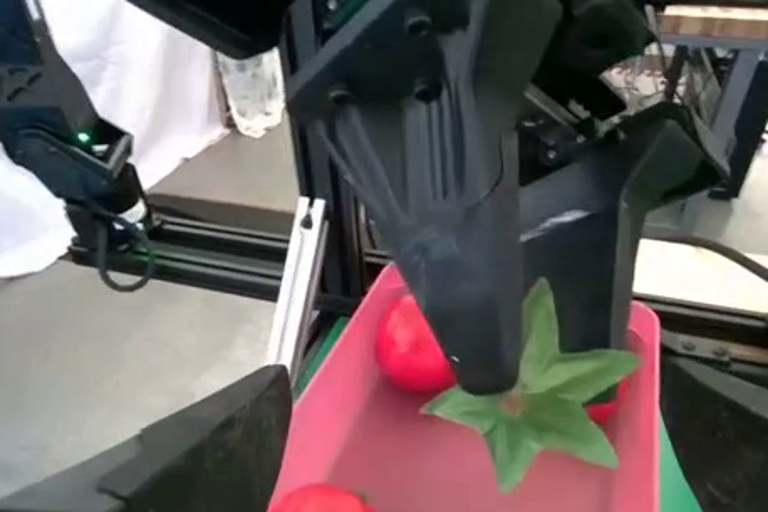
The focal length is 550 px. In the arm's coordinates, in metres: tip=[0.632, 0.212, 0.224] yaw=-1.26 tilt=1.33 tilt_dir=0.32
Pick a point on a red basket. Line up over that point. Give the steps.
Red basket: at (433, 460)
Going straight down, the gripper lands at: (464, 424)
Error right in the image ~ 0.000 m
Error up in the image ~ 0.152 m, after correcting for the viewing angle (in raw pixels, the point is below the landing spot)
Image right, in the arm's axes = (cos(yaw), sin(yaw)) = (cos(-1.26), sin(-1.26)) = (0.306, -0.952)
Image up, in the arm's axes = (-sin(yaw), cos(yaw)) = (0.952, 0.306)
Move = error right * image right + error up * image up = 0.000 * (0.306, -0.952) + 0.152 * (0.952, 0.306) = (0.145, 0.047) m
Target = tip + move = (0.632, 0.212) + (0.145, 0.047) = (0.777, 0.259) m
Distance to move = sqrt(0.145**2 + 0.047**2) = 0.152 m
Already lined up (within 0.02 m)? 0.152 >= 0.02, so no
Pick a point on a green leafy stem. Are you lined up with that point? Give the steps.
Green leafy stem: at (539, 402)
Going straight down, the gripper lands at: (464, 424)
Error right in the image ~ 0.015 m
Error up in the image ~ 0.002 m
Image right, in the arm's axes = (cos(yaw), sin(yaw)) = (cos(-1.26), sin(-1.26)) = (0.306, -0.952)
Image up, in the arm's axes = (-sin(yaw), cos(yaw)) = (0.952, 0.306)
Move = error right * image right + error up * image up = 0.015 * (0.306, -0.952) + 0.002 * (0.952, 0.306) = (0.006, -0.014) m
Target = tip + move = (0.632, 0.212) + (0.006, -0.014) = (0.638, 0.198) m
Distance to move = sqrt(0.006**2 + (-0.014)**2) = 0.015 m
Lined up (within 0.02 m)? 0.015 < 0.02, so yes
